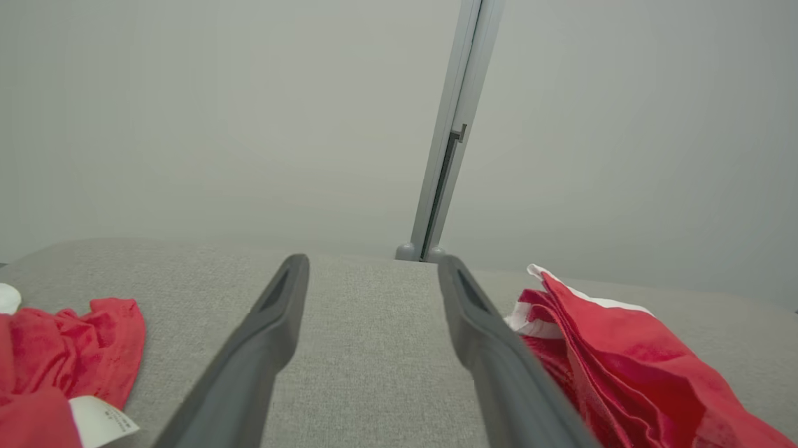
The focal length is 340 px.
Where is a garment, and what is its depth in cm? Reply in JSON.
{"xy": [29, 358], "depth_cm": 20.9}
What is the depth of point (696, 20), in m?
0.563
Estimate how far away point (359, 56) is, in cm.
59.2
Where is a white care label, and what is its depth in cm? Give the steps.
Position in the image: (103, 423)
Edge pixels: (93, 396), (112, 440)
Size in the image = √((112 - 93)² + (440 - 396)²) = 48 px
Real size ≈ 2.5 cm
Distance = focal length × real size / size in the image = 340 × 2.5 / 48 = 17.7 cm
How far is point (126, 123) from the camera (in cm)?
63.9
